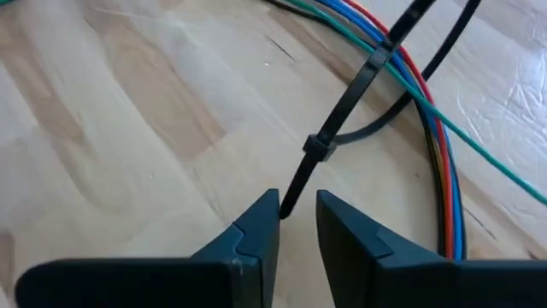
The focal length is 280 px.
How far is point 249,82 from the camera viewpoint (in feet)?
0.478

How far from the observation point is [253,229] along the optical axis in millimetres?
70

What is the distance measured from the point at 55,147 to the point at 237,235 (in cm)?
12.5

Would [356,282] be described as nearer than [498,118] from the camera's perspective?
Yes

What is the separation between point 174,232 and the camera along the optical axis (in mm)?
121

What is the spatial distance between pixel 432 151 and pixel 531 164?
0.044m

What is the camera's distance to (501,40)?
0.487ft

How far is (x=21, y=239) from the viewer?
12.2cm

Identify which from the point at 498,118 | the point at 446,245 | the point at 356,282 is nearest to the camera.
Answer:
the point at 356,282

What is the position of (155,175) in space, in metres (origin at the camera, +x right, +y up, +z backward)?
(-0.055, -0.010, -0.130)

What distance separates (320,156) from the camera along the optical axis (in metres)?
0.084

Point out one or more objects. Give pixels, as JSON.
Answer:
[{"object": "black zip tie", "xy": [320, 148]}, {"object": "cables", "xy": [436, 145]}]

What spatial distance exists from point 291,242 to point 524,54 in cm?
15.6

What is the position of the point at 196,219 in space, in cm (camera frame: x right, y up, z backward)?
(-3.4, -2.9, -12.2)

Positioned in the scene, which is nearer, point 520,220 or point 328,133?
point 328,133

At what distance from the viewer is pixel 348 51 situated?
150 mm

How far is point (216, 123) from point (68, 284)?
0.109m

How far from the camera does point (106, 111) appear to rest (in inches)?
5.63
